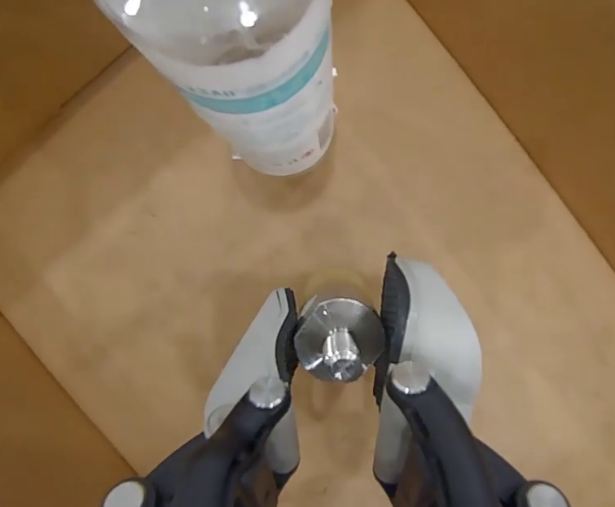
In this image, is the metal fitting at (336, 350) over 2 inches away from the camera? Yes.
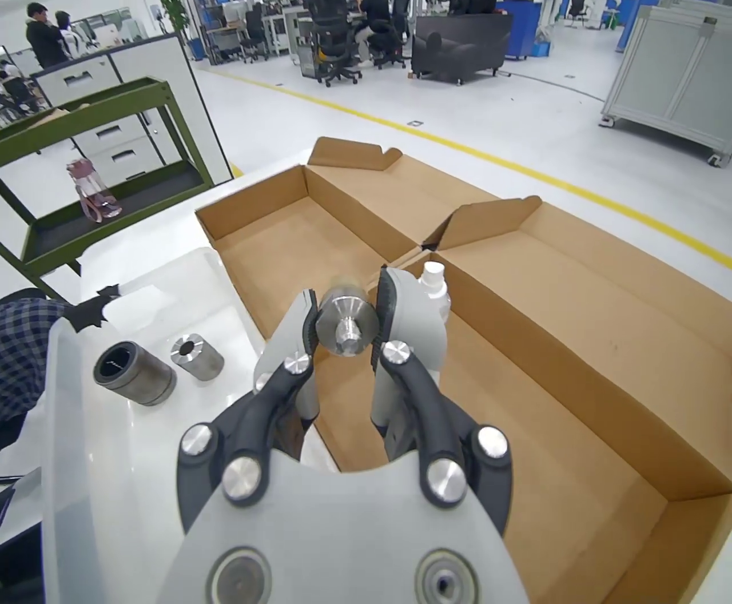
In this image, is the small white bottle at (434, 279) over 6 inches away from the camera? Yes.
